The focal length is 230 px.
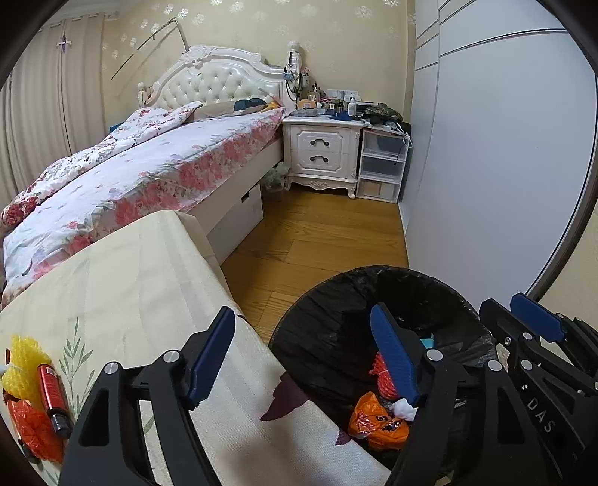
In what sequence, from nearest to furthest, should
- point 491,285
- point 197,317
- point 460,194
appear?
point 197,317 → point 491,285 → point 460,194

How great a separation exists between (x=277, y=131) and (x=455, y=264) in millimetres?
1296

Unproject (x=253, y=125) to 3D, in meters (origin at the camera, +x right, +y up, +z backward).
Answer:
(-0.260, 0.683, -1.086)

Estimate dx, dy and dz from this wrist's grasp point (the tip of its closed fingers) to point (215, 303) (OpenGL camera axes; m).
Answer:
(-0.070, -0.007, -0.043)

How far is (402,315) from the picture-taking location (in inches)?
12.62

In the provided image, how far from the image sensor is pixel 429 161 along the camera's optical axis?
0.91 m

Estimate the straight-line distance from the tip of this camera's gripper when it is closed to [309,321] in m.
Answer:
0.14

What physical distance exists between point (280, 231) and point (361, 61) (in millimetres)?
1498

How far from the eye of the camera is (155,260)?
0.696ft

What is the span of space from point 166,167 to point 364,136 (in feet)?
4.08

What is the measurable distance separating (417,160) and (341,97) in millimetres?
871

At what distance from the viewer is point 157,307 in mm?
167

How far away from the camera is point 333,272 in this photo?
3.553 feet

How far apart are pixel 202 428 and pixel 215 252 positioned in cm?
99.3

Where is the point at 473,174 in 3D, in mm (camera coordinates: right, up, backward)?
(485, 220, -488)

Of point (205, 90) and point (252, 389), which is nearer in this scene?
point (252, 389)

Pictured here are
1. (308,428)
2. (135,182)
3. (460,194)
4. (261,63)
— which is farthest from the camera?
(261,63)

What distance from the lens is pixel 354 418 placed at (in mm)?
202

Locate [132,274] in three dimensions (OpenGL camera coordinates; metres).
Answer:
(-0.181, -0.024, -0.196)

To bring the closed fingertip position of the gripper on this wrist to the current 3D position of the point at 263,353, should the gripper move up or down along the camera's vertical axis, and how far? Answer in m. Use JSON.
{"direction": "down", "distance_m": 0.034}

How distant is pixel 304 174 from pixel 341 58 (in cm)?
104.5

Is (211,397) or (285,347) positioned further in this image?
(285,347)

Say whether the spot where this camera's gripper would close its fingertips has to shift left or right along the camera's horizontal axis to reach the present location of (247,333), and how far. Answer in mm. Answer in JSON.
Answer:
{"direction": "left", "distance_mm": 39}

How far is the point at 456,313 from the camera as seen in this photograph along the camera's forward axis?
25.2cm

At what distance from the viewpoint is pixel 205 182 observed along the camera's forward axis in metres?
0.78

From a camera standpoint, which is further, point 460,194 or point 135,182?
point 460,194

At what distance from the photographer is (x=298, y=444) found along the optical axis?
0.10m
